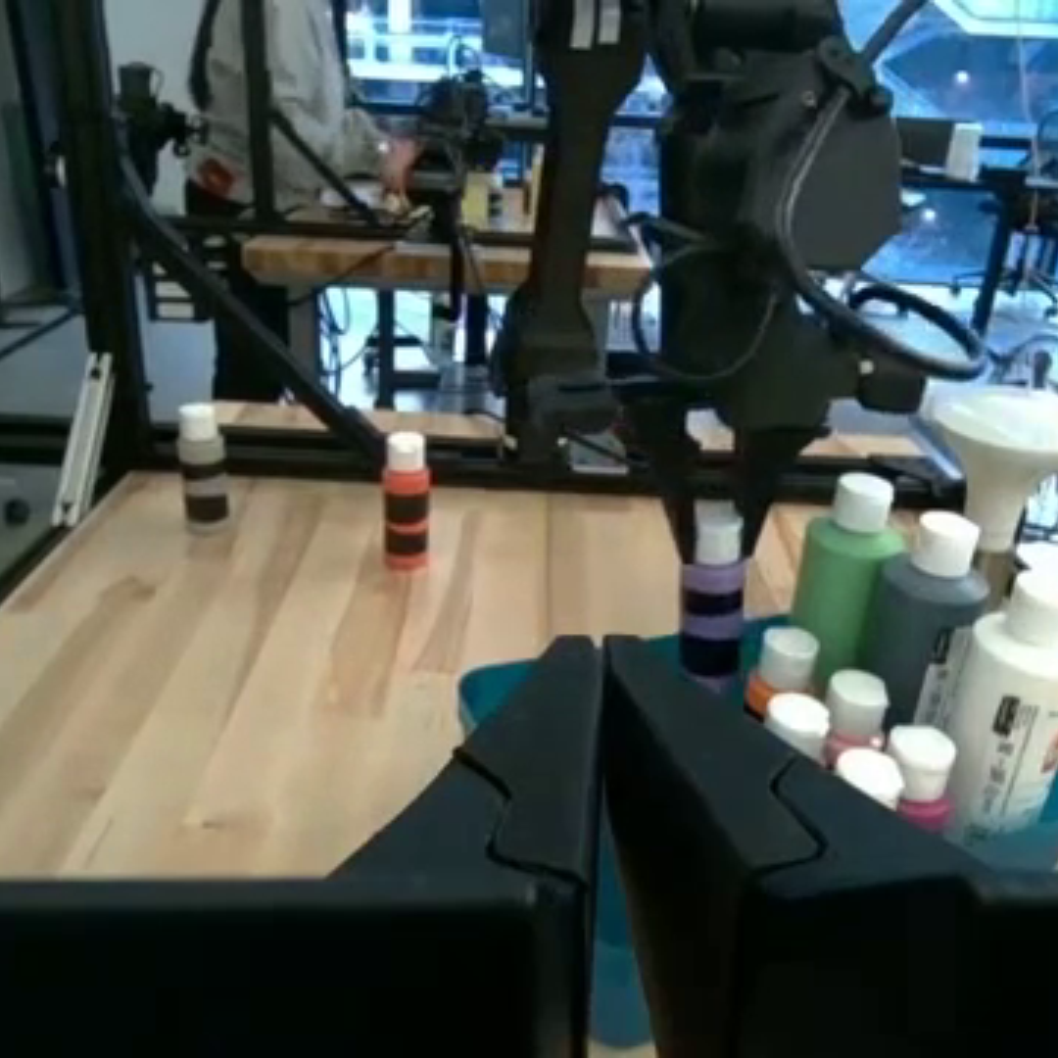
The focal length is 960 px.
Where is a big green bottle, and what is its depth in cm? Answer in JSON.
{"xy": [856, 539], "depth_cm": 48.2}
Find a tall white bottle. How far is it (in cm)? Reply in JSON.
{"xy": [1033, 659], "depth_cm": 39.3}
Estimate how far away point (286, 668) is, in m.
0.595
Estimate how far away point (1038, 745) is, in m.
0.397
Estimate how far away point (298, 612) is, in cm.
65.2
